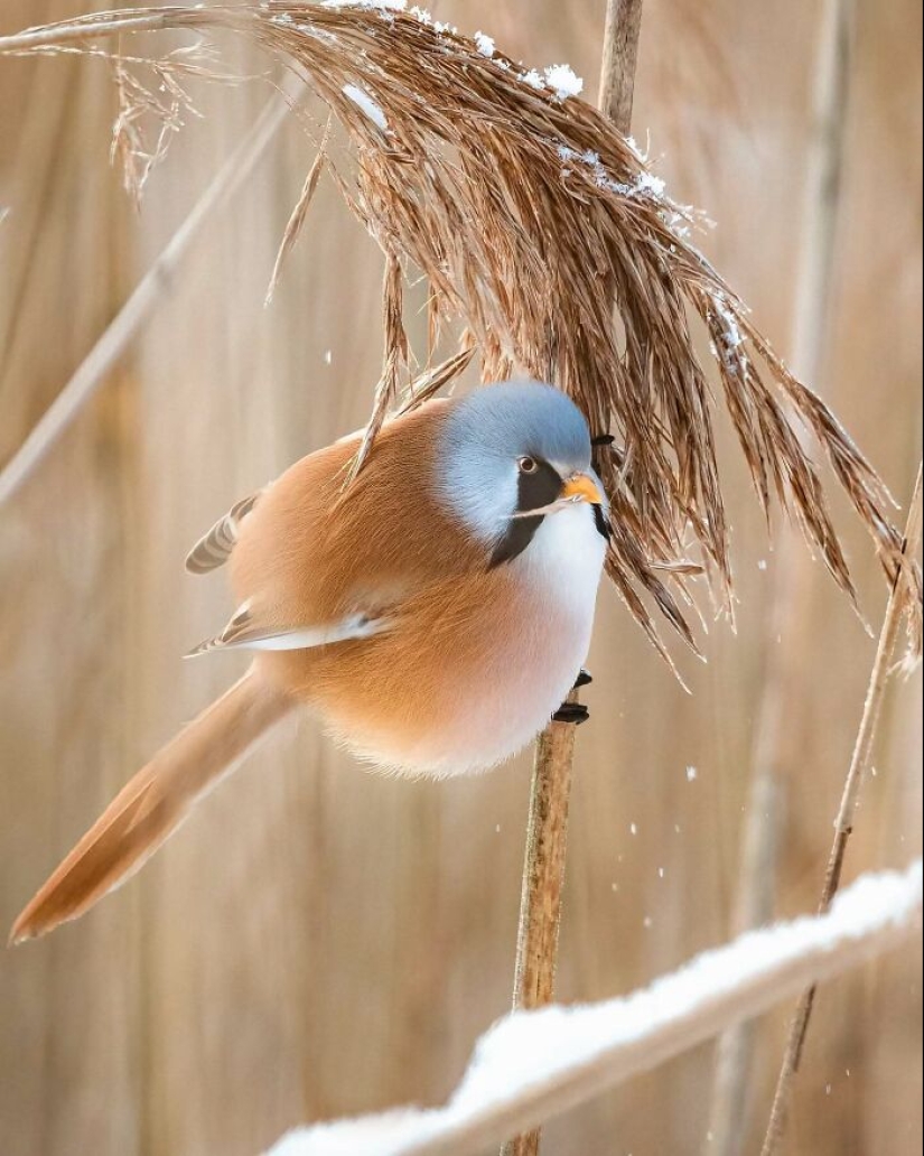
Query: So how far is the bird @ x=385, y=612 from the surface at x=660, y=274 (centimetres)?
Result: 8.9 cm
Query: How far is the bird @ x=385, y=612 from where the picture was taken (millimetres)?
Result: 348 mm
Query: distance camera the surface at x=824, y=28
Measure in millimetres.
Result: 440 mm
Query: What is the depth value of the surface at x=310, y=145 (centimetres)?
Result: 34.1 cm
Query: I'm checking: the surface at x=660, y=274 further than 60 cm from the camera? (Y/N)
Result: N
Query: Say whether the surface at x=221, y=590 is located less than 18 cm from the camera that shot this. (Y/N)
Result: N
